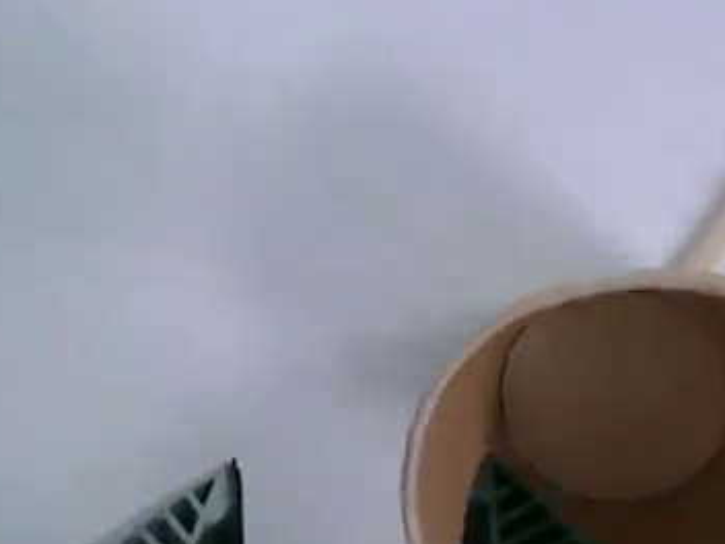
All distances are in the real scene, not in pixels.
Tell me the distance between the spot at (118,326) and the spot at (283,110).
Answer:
About 66 mm apart.
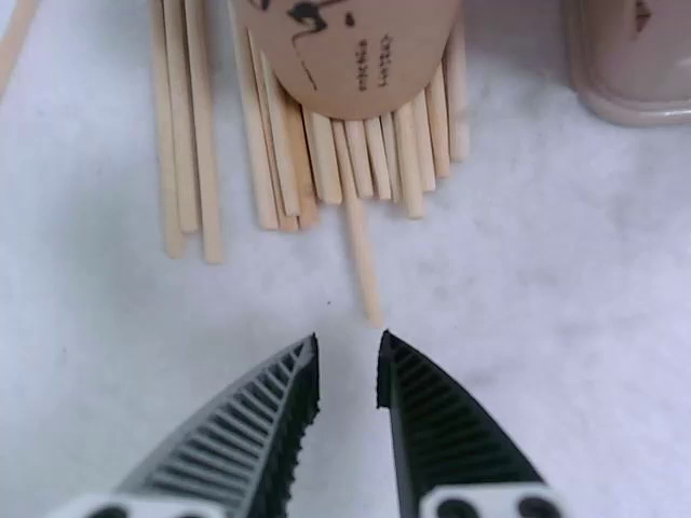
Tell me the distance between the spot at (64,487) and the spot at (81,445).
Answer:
About 20 mm apart.
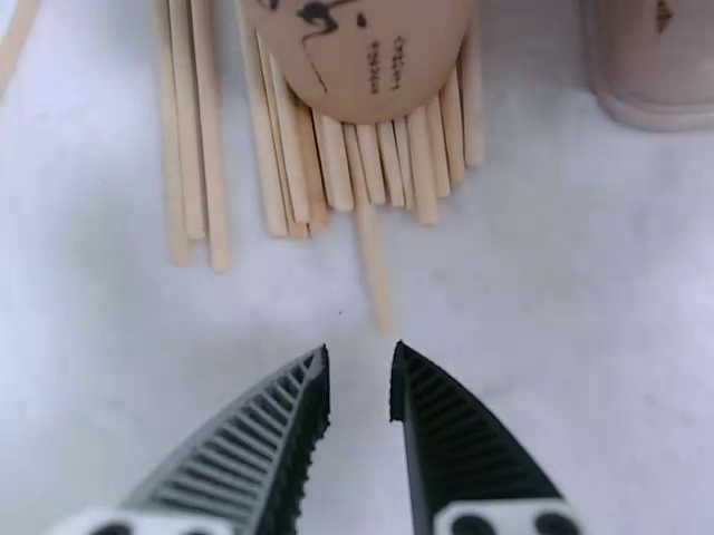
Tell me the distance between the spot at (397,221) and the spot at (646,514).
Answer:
About 135 mm apart.
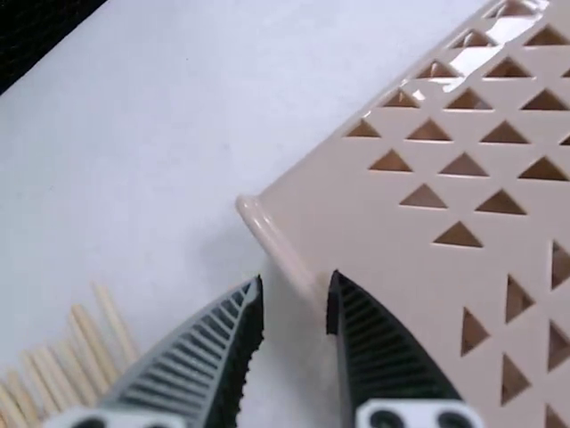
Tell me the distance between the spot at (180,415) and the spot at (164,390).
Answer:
About 8 mm apart.
